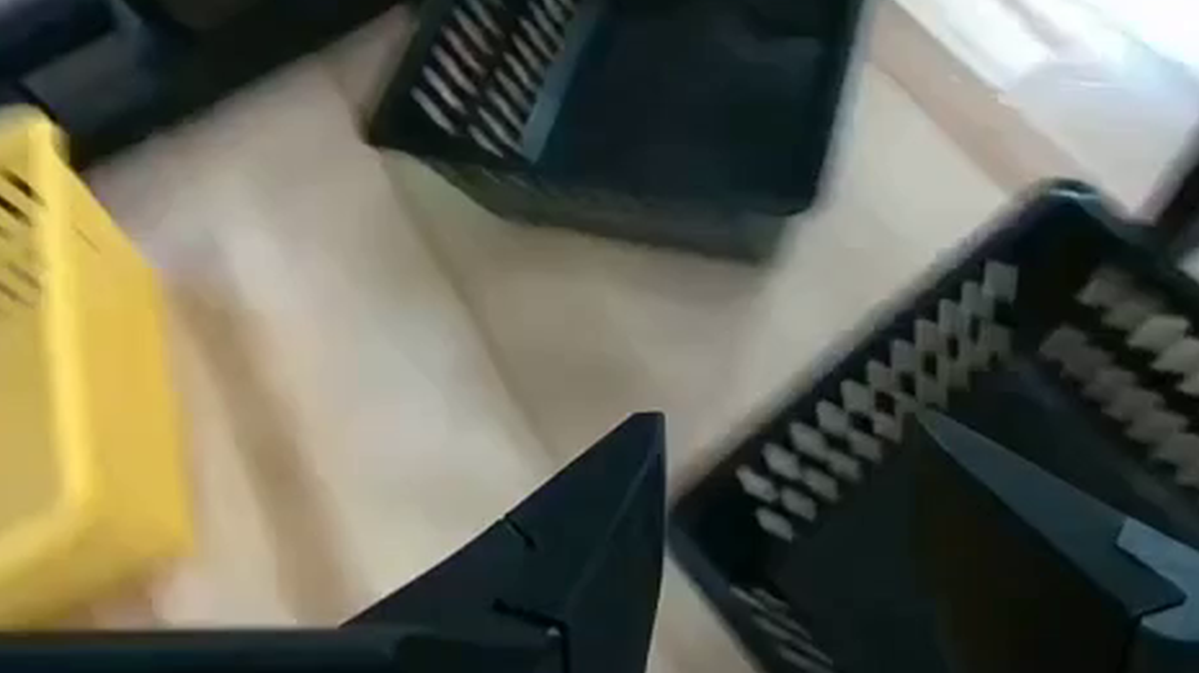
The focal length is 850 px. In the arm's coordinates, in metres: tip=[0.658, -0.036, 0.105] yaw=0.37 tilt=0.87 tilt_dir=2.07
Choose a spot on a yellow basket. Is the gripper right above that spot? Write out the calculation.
Yellow basket: pixel (16, 447)
Where the gripper would land: (834, 603)
Error right in the picture ~ -0.221 m
Error up in the picture ~ 0.044 m
Picture right, in the arm's axes = (cos(yaw), sin(yaw)) = (cos(0.37), sin(0.37)) = (0.932, 0.362)
Picture up, in the arm's axes = (-sin(yaw), cos(yaw)) = (-0.362, 0.932)
Move = error right * picture right + error up * picture up = -0.221 * (0.932, 0.362) + 0.044 * (-0.362, 0.932) = (-0.222, -0.039) m
Goal = tip + move = (0.658, -0.036) + (-0.222, -0.039) = (0.436, -0.075) m
Length of the move = sqrt((-0.222)**2 + (-0.039)**2) = 0.225 m
Lined up (within 0.02 m)? 0.225 >= 0.02, so no
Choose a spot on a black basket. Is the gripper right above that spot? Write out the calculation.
Black basket: pixel (617, 86)
Where the gripper would land: (834, 603)
Error right in the picture ~ -0.059 m
Error up in the picture ~ 0.158 m
Picture right, in the arm's axes = (cos(yaw), sin(yaw)) = (cos(0.37), sin(0.37)) = (0.932, 0.362)
Picture up, in the arm's axes = (-sin(yaw), cos(yaw)) = (-0.362, 0.932)
Move = error right * picture right + error up * picture up = -0.059 * (0.932, 0.362) + 0.158 * (-0.362, 0.932) = (-0.112, 0.126) m
Goal = tip + move = (0.658, -0.036) + (-0.112, 0.126) = (0.546, 0.090) m
Length of the move = sqrt((-0.112)**2 + 0.126**2) = 0.169 m
Lined up (within 0.02 m)? 0.169 >= 0.02, so no
